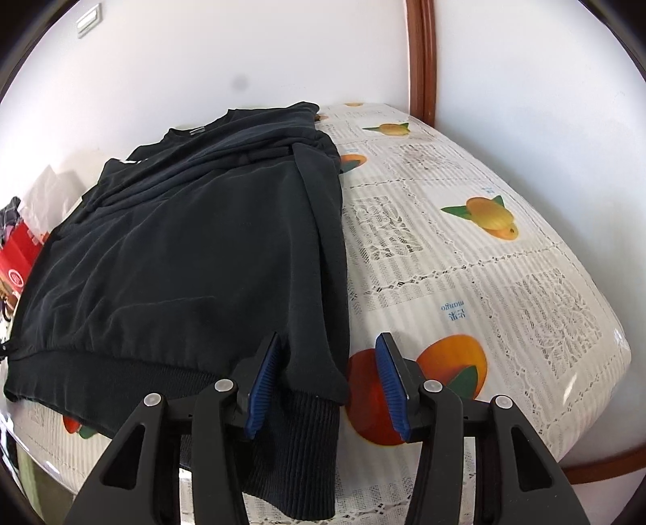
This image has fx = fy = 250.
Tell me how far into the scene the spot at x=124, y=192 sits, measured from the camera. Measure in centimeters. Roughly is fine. Approx. 27 centimeters
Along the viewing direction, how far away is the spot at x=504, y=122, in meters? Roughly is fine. Approx. 0.29 meters
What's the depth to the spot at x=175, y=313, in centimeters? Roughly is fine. Approx. 13 centimeters
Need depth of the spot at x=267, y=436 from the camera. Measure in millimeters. Approx. 85 millimeters
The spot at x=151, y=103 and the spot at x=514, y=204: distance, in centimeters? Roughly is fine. Approx. 73 centimeters
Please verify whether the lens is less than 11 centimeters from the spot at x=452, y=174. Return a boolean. False
